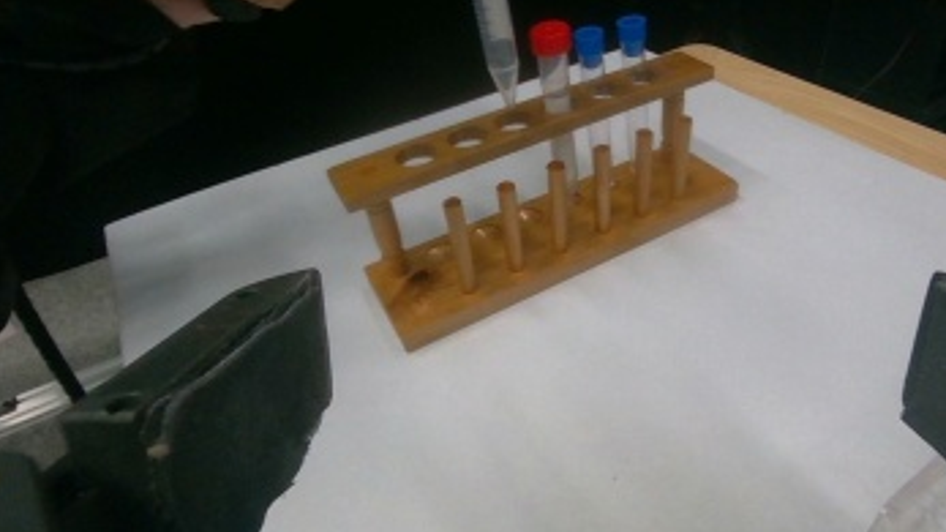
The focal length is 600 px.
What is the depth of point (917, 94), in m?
1.438
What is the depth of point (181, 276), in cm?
38.7
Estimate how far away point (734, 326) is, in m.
0.320
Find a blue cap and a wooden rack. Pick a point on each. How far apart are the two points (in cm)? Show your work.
Blue cap: at (590, 34), depth ≈ 33.4 cm
Wooden rack: at (448, 279), depth ≈ 34.4 cm
Difference in the image plane ≈ 16.1 cm
Depth difference = 34.4 - 33.4 = 1.0 cm
Total distance = √(difference in the image plane² + depth difference²) = √(16.1² + 1.0²) = 16.1 cm
